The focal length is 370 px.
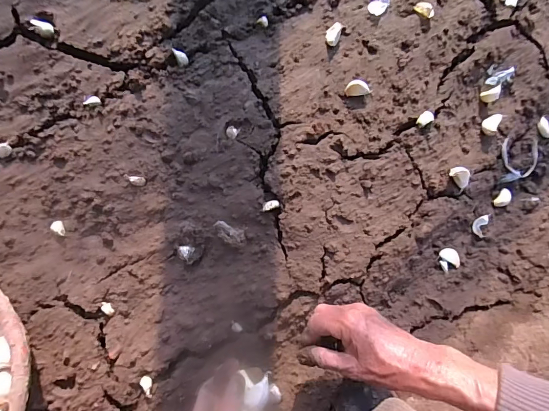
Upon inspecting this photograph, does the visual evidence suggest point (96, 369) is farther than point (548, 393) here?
Yes

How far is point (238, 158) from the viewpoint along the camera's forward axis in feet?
1.620

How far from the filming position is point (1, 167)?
0.453 metres

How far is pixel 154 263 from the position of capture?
486mm

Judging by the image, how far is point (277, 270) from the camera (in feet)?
1.621

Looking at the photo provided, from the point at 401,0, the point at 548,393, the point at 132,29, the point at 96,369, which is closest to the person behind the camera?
the point at 548,393

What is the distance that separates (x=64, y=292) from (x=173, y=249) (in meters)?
0.139

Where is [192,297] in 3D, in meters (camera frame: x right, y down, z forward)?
(-0.108, 0.122, 0.487)

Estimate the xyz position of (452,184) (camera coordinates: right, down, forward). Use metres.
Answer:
(0.255, -0.030, 0.532)

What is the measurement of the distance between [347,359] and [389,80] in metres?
0.375

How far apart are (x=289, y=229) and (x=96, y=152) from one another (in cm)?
27.3

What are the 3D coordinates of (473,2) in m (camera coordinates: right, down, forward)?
(0.292, -0.297, 0.544)

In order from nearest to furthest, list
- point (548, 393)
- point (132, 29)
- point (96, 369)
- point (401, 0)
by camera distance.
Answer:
point (548, 393) → point (96, 369) → point (132, 29) → point (401, 0)

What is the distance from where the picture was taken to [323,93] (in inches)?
20.19

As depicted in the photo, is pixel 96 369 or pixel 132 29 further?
pixel 132 29

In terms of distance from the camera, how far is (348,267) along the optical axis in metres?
0.496

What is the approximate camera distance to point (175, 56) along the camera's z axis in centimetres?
50.0

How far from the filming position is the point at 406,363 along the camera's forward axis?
338mm

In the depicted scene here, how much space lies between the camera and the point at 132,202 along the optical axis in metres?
0.486

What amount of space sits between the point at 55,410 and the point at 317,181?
0.421 meters

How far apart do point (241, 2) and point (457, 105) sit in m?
0.346

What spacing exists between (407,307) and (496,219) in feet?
0.658

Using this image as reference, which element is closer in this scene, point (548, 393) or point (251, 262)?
point (548, 393)
